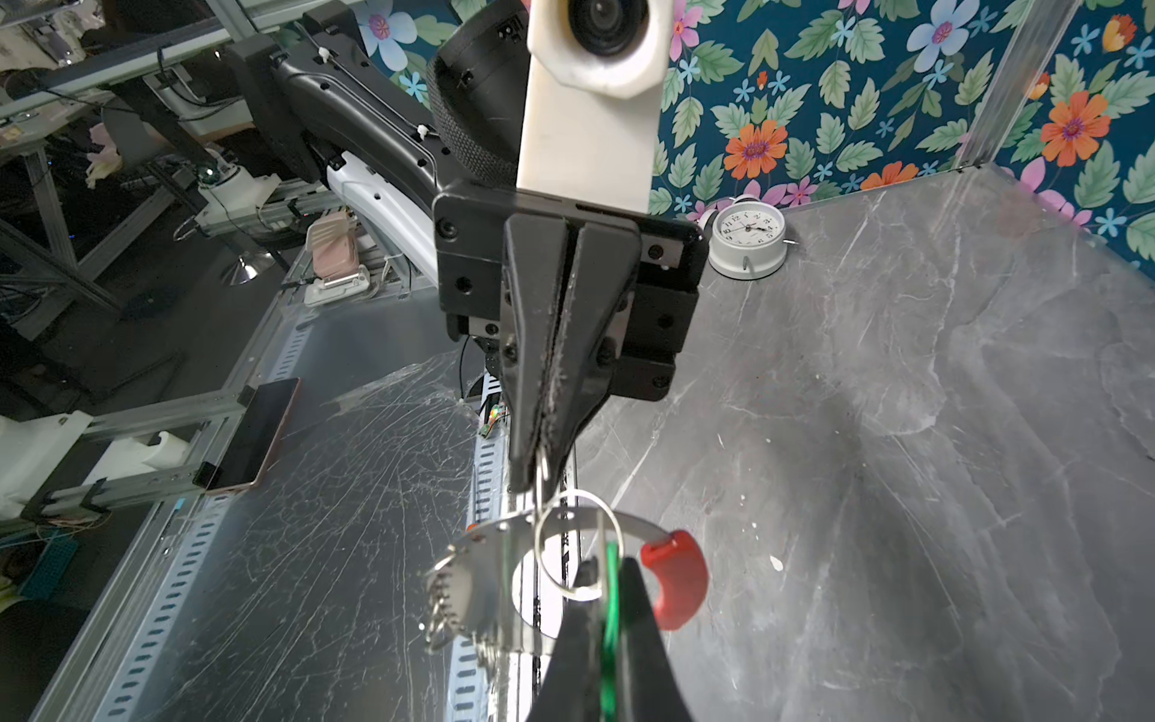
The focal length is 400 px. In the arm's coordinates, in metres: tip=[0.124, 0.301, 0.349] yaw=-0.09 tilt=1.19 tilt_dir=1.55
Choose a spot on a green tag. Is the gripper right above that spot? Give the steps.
Green tag: at (609, 600)
Where the gripper would land: (600, 579)
Offset right in the image ≈ 0.005 m
Offset up in the image ≈ -0.007 m
Image right, in the arm's axes = (cos(yaw), sin(yaw)) = (cos(-0.09), sin(-0.09)) = (0.996, -0.090)
Image up, in the arm's axes = (-sin(yaw), cos(yaw)) = (0.090, 0.996)
Move = offset right × image right + offset up × image up = 0.005 × (0.996, -0.090) + (-0.007) × (0.090, 0.996) = (0.004, -0.007) m
New position = tip + move = (0.124, 0.301) + (0.004, -0.007) = (0.128, 0.294) m
Distance to move = √(0.004² + (-0.007)²) = 0.008 m
Lined up (within 0.02 m)? 0.008 < 0.02, so yes
